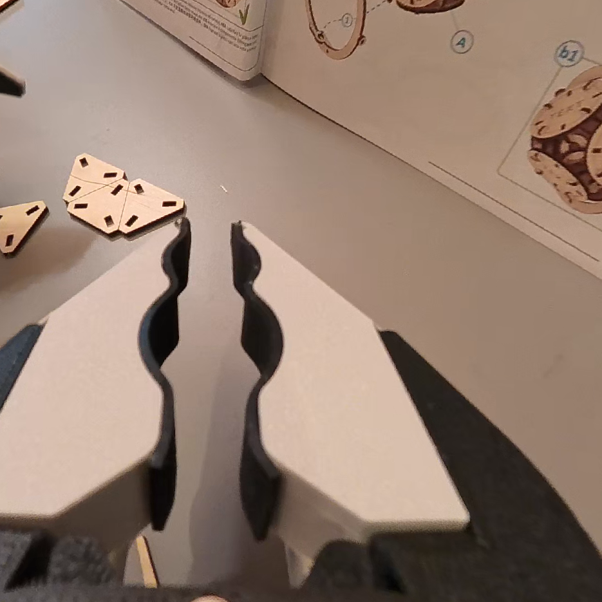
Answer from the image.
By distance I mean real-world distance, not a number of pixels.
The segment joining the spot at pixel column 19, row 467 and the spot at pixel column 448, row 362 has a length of 14.3 cm.
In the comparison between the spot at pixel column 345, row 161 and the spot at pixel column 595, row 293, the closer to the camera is the spot at pixel column 595, row 293.
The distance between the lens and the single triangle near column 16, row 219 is 21.0 cm.
